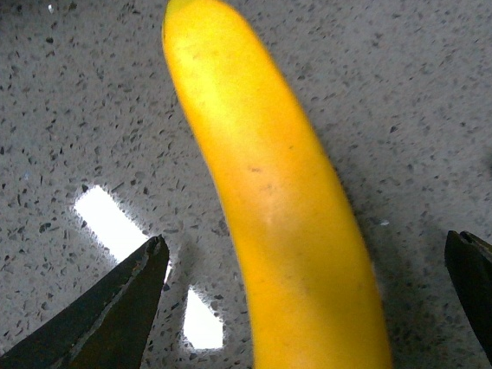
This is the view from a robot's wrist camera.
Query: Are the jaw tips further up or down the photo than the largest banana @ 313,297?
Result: up
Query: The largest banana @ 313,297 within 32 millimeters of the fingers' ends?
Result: yes
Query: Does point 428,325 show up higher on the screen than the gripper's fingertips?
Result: no
